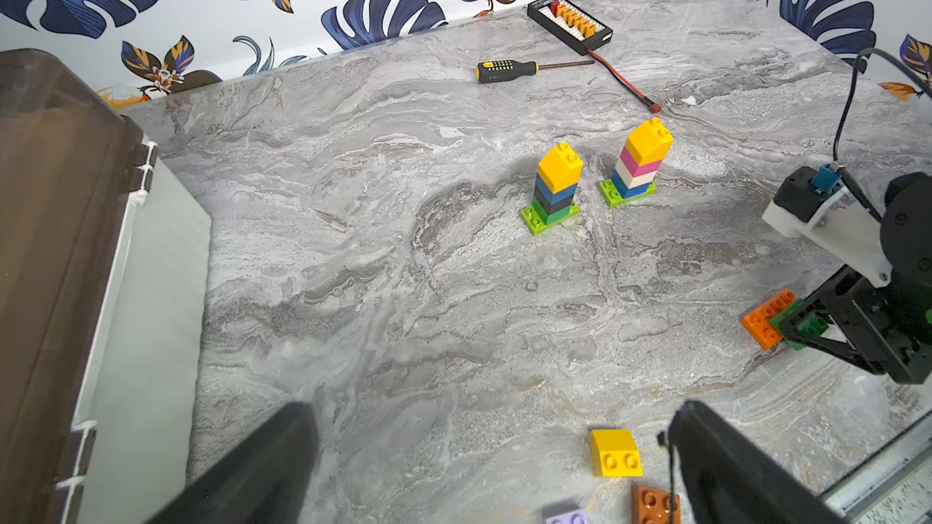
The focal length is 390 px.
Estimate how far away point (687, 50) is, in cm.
64.8
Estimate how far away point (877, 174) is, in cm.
49.8
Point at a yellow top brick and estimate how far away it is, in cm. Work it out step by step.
Pixel: (559, 169)
Endpoints: (544, 181), (577, 156)
Size in pixels = √((577 − 544)² + (181 − 156)²) = 41 px
Real size ≈ 4.1 cm
Distance from the camera = focal length × real size / size in pixels = 390 × 4.1 / 41 = 39.0 cm
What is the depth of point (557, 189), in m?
0.393
